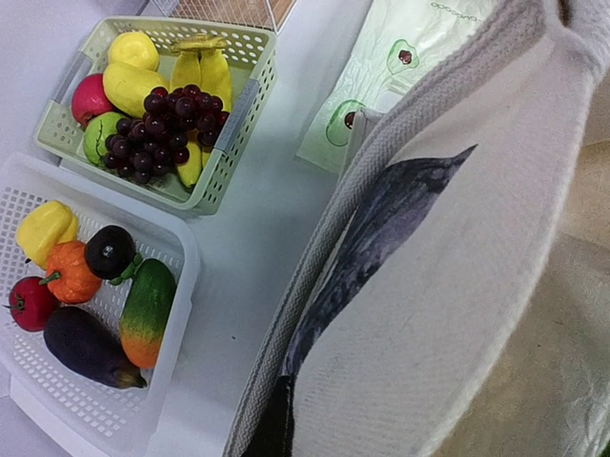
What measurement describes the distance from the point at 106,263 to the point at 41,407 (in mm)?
355

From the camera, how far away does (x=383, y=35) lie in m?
0.345

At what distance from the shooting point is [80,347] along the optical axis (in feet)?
0.974

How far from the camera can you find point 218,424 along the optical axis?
1.088 feet

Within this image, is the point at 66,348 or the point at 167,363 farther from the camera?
the point at 66,348

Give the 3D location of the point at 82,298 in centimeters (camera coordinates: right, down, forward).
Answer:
(-26.3, 9.3, 33.3)

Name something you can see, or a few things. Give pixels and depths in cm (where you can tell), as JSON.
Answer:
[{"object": "green basket", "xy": [243, 105], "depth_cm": 29.1}, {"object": "white basket", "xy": [176, 252]}]

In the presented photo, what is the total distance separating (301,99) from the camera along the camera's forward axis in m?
0.375

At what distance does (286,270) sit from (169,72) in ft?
1.037

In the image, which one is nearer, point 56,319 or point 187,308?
point 187,308

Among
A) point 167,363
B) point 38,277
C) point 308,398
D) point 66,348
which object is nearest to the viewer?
point 308,398

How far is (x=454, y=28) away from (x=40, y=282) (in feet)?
2.084

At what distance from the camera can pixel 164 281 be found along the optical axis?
0.319 m

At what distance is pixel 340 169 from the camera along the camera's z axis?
352 mm

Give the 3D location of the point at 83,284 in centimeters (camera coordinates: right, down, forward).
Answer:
(-25.5, 7.4, 32.8)

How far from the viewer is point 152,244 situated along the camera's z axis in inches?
14.23

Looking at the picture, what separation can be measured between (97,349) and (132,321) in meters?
0.069

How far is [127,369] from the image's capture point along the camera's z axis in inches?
12.07
